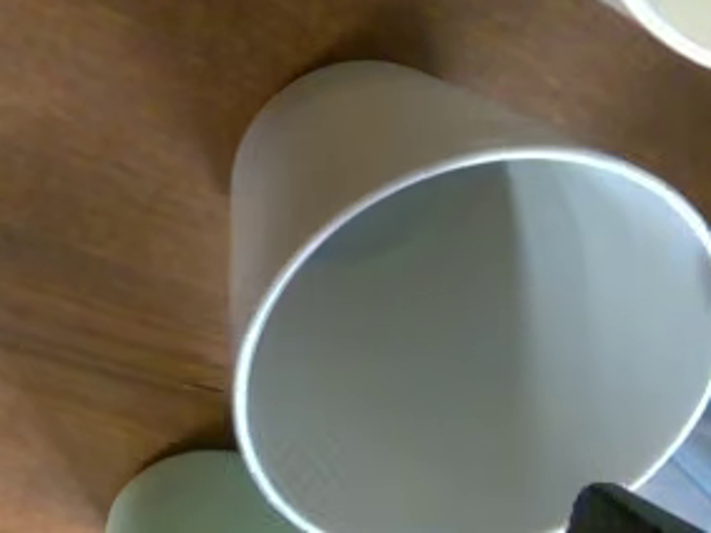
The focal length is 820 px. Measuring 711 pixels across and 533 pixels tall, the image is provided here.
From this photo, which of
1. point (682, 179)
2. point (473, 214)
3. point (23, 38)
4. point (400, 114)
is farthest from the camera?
point (682, 179)

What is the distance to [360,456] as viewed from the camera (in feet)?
0.518

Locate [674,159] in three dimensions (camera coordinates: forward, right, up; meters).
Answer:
(0.222, 0.077, 0.027)

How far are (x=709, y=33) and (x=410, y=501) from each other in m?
0.090

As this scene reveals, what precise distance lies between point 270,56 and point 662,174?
0.106 m

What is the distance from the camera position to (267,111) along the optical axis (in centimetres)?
18.3

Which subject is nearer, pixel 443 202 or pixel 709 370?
pixel 709 370

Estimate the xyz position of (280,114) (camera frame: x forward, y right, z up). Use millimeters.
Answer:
(174, -17, 32)

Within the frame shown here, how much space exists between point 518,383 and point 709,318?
4.0cm

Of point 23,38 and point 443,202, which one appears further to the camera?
point 443,202

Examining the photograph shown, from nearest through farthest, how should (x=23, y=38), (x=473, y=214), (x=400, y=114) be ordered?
(x=400, y=114) → (x=23, y=38) → (x=473, y=214)

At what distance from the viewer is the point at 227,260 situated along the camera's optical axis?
20.5 cm

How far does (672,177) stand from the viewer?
0.225 meters

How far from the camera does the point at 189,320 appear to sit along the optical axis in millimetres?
211

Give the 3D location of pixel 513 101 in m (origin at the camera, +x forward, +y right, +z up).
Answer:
(0.203, 0.036, 0.039)

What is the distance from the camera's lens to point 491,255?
0.625 ft

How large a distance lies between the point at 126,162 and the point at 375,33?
6.4cm

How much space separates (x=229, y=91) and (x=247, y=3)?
0.066 feet

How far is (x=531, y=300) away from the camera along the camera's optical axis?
180 millimetres

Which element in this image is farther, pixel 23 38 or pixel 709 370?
pixel 23 38

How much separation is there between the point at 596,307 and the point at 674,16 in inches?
2.68

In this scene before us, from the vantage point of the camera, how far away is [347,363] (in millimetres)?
177

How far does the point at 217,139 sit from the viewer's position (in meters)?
0.189
